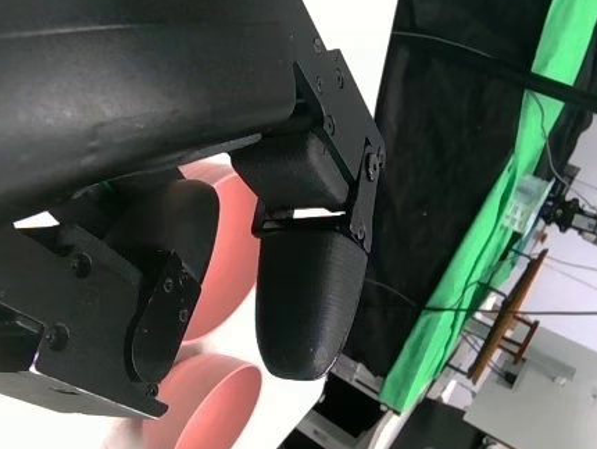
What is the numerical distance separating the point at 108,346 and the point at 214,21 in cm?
5.5

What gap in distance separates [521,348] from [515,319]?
8.0cm

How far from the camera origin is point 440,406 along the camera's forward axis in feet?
5.238

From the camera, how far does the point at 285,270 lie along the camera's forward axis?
128mm

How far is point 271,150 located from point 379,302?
105.6 cm

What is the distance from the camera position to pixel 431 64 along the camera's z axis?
88.6cm

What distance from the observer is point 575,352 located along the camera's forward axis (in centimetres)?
160.6

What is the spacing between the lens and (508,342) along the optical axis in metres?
1.453

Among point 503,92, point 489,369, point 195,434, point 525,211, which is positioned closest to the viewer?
point 195,434

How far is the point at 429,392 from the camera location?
1.639m

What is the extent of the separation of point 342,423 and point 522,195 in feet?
2.901

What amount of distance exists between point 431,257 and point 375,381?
0.373m

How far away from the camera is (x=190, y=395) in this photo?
0.413 metres

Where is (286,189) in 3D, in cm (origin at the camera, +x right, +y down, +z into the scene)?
(-0.3, -0.8, 12.6)

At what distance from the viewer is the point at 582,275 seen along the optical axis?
1808 mm

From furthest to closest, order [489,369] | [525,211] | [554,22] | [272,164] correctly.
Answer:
1. [489,369]
2. [525,211]
3. [554,22]
4. [272,164]

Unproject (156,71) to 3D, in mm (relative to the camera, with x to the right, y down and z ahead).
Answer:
(-17, -18, 67)

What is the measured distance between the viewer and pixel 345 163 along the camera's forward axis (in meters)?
0.126

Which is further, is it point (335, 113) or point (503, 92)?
point (503, 92)

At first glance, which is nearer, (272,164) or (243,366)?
(272,164)

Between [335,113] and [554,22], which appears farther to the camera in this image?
[554,22]

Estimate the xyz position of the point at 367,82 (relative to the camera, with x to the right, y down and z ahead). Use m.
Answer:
(0.067, -0.138, 0.546)

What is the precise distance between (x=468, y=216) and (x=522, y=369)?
2.678 feet
